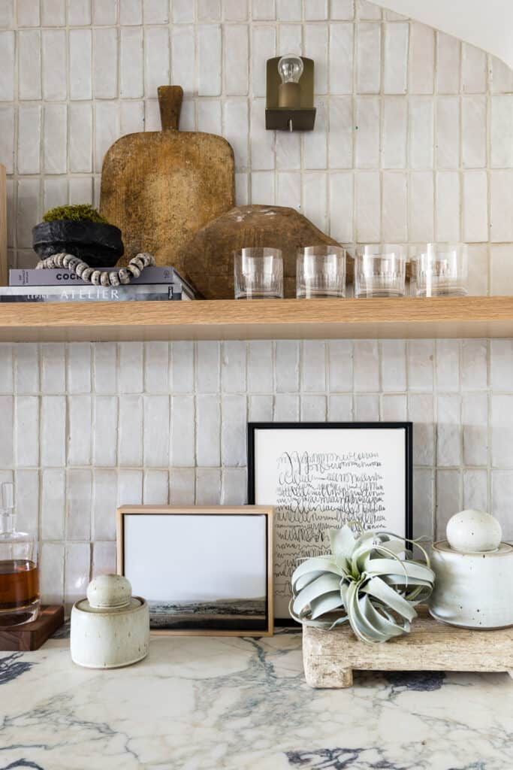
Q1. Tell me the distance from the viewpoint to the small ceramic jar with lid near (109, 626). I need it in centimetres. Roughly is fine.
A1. 168

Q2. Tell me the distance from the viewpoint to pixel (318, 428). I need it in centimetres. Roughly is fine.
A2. 191

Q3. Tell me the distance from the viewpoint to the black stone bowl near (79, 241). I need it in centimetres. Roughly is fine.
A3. 174

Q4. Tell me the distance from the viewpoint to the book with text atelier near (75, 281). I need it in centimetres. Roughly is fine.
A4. 172

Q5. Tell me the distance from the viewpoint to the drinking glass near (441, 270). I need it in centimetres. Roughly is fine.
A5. 171

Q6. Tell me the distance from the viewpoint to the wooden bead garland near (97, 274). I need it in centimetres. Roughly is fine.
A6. 170

